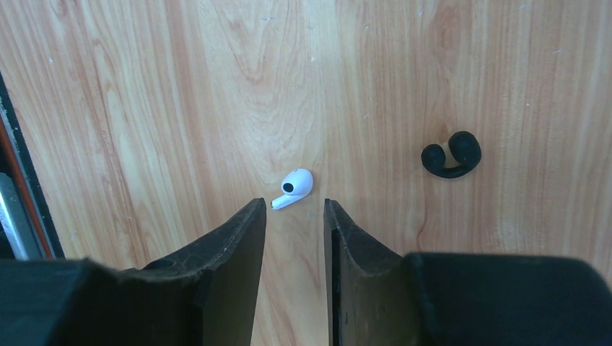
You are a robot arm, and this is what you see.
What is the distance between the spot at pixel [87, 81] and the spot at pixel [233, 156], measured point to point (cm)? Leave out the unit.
10.0
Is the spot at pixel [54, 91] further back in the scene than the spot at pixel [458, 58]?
yep
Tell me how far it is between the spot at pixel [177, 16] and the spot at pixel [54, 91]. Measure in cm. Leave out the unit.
9.7
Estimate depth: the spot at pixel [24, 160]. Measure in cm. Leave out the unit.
21.4
